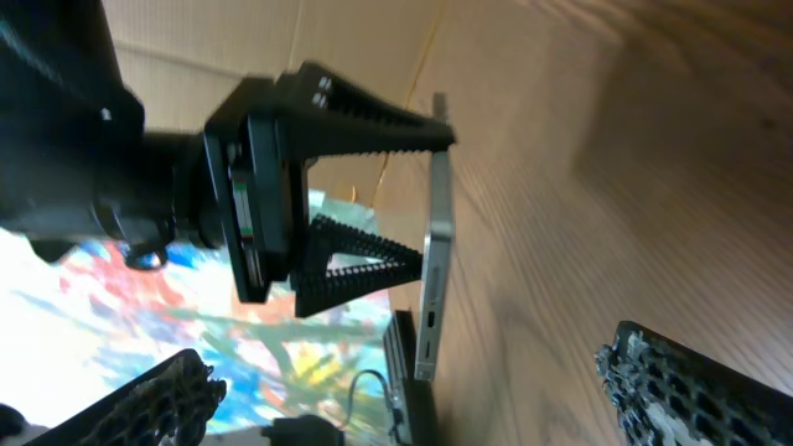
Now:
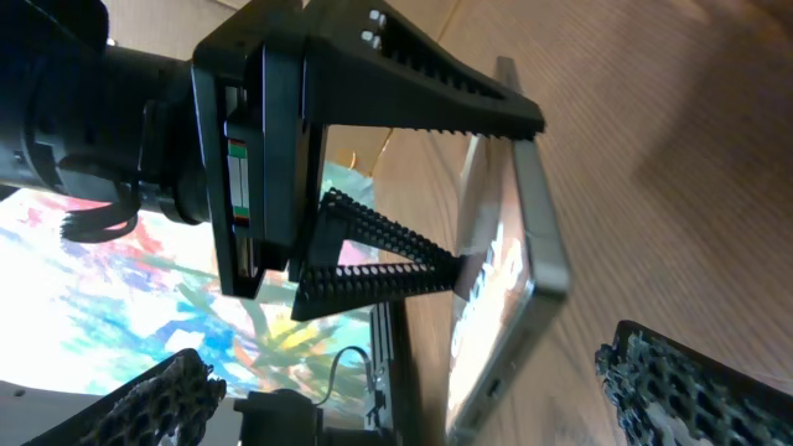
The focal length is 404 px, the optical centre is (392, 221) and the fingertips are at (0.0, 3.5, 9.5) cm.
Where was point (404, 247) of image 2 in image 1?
[379, 251]
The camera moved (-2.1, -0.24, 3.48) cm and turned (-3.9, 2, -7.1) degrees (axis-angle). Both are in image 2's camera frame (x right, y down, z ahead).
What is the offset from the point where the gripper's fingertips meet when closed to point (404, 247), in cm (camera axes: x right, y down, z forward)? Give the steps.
Match in image 1: (379, 251)
Lens distortion: small
Without the rotation = (379, 251) rotated by (3.9, -2, 7.1) degrees = (363, 221)
Shift in x = 363 - 404 = -41 px
Pixels from centre = 363 - 392 = -29 px
Depth = (focal length × move right - pixels from centre × move ahead) / shift = (404 × (-2.1) - (-29) × 3.48) / (-41) = (-848.4 - (-100.92)) / (-41) = -747.48 / (-41) = 18.2 cm
Right of the camera = (x - centre x) × depth / focal length = (404 - 392) × 18.2 / 404 = 0.5 cm
Down from the camera = (y - centre y) × depth / focal length = (247 - 221) × 18.2 / 404 = 1.2 cm
From the fingertips = (right, down, depth) - fingertips = (0.5, 1.2, 18.2) - (0.0, 3.5, 9.5) = (0.5, -2.3, 8.7) cm
If I closed now, would that point be between the fingertips? no
